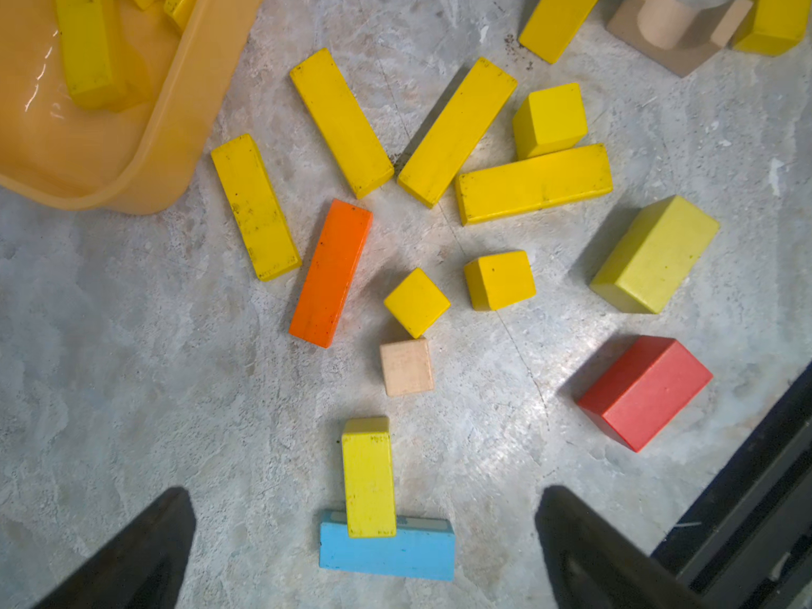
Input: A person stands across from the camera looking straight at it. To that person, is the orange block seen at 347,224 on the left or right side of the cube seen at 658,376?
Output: right
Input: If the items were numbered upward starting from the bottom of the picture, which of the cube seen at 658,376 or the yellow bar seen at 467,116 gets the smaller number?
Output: the cube
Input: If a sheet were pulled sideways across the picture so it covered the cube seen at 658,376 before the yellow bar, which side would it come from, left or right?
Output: right
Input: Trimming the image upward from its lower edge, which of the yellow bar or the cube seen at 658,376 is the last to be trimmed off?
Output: the yellow bar
